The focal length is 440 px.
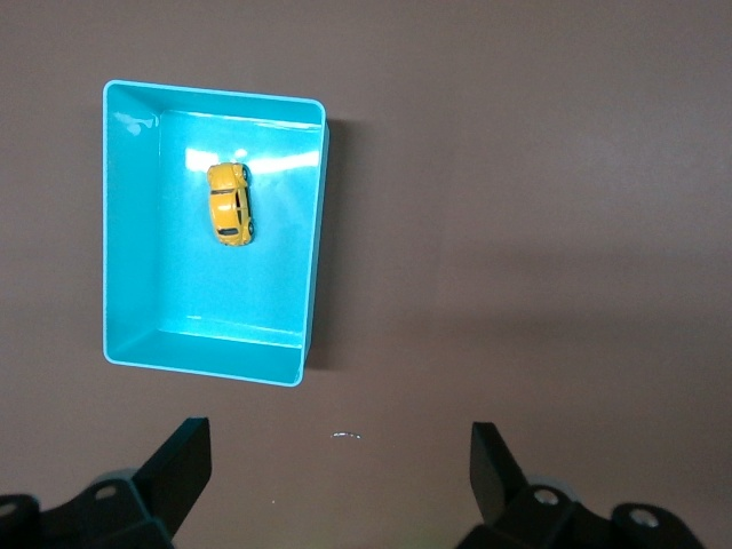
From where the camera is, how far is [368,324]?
60.4cm

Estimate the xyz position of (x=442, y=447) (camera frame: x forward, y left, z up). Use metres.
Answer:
(0.632, -0.104, -0.241)

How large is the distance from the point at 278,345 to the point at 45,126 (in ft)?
1.381

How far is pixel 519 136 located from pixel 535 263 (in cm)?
16.3

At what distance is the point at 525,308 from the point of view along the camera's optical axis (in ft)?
1.936

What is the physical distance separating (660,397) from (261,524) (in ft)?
1.986

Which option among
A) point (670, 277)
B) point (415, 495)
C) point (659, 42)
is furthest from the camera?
point (415, 495)

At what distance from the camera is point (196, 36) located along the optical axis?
0.549 m

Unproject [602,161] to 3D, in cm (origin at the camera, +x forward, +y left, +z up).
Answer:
(55.2, -29.2, 14.8)

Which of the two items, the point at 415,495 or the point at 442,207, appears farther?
the point at 415,495

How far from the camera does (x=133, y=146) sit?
20.63 inches

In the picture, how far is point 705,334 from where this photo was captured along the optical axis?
58.5 cm

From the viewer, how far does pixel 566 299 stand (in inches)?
23.04

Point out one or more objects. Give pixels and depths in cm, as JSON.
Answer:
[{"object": "bin", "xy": [315, 229], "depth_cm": 50.0}]

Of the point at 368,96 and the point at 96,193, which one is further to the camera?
the point at 96,193

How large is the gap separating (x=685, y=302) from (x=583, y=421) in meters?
0.208

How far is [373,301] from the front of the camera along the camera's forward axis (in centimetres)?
59.8

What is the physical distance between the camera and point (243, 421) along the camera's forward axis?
639mm
